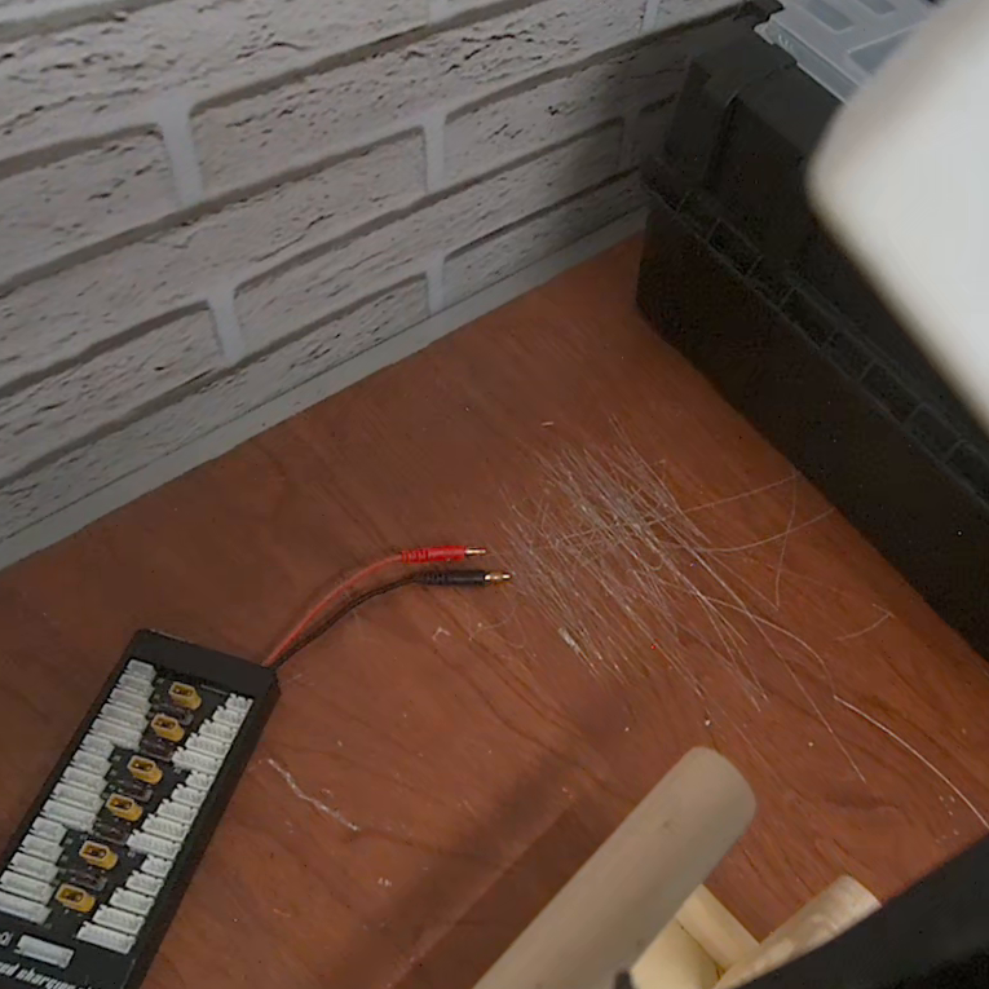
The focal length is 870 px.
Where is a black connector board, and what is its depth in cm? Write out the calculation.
Pixel: (66, 921)
Edges: (41, 789), (195, 866)
Span in the image = sqrt((195 - 41)^2 + (866 - 789)^2) = 172 px
Physical span: about 7.2 cm
Depth = focal length * physical span / span in the image = 870 * 7.2 / 172 = 36.4 cm
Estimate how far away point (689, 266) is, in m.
0.53
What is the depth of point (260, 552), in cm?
45.5
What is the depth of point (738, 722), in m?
0.45
